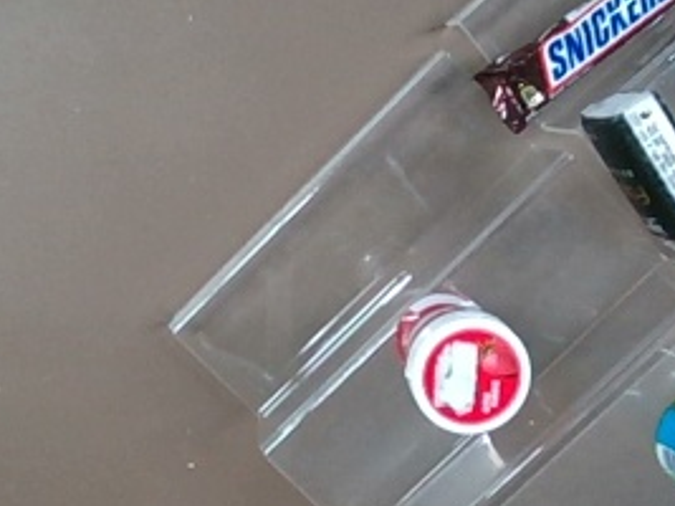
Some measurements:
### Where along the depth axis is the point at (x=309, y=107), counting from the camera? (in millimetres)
597 millimetres.

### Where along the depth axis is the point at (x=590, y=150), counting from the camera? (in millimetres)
602 millimetres.

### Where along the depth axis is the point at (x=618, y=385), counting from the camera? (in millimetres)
491 millimetres.

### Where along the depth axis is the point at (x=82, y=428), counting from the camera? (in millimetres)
612 millimetres.

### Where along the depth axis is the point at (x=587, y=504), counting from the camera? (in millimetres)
529 millimetres.

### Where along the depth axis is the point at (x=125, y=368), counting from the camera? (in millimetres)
609 millimetres.

